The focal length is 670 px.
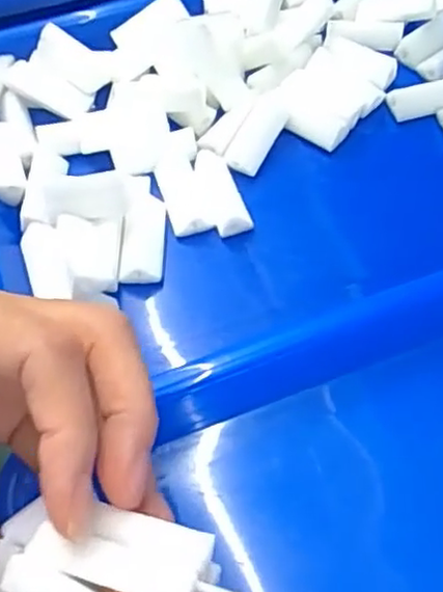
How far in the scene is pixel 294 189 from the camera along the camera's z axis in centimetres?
35.4

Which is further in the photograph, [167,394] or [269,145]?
[269,145]

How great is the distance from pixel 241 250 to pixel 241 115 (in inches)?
3.18

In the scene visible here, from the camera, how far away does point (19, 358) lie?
179mm

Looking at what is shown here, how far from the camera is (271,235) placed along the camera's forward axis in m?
0.34

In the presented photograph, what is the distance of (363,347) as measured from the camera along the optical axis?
0.977 ft

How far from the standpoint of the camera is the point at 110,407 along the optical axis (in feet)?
0.64

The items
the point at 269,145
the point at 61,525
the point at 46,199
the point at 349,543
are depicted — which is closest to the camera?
the point at 61,525

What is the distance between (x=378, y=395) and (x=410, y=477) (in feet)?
0.14

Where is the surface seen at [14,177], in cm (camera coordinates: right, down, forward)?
(-10.4, -6.0, 34.0)

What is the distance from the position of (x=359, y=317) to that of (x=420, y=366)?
39mm

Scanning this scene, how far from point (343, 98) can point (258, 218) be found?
8.5 centimetres

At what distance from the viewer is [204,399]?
0.29 m

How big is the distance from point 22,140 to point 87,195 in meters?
0.07

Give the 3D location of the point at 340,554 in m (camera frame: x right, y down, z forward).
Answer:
(0.051, 0.110, 0.287)

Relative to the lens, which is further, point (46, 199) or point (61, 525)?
point (46, 199)

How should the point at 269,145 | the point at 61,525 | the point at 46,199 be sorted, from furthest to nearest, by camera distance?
1. the point at 269,145
2. the point at 46,199
3. the point at 61,525

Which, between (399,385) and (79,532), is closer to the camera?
(79,532)

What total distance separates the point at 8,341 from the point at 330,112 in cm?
23.6

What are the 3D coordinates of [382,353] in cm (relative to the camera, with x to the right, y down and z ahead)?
(7.3, 2.6, 29.9)

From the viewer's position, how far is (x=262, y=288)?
0.32 meters

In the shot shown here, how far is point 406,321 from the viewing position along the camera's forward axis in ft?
0.98

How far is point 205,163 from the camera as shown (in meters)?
0.35
